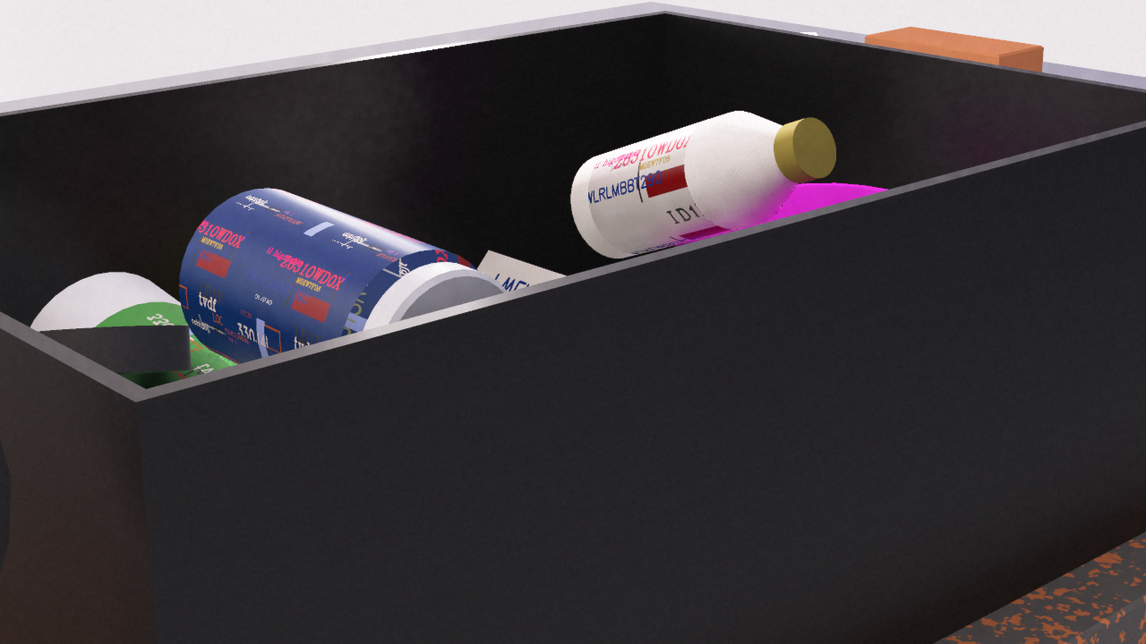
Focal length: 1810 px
the depth at the bottle at column 697, row 182? In mm, please.
900
the depth at the spot at column 379, row 350? In mm, please.
572
the depth at the spot at column 910, row 46? In mm, please.
3370
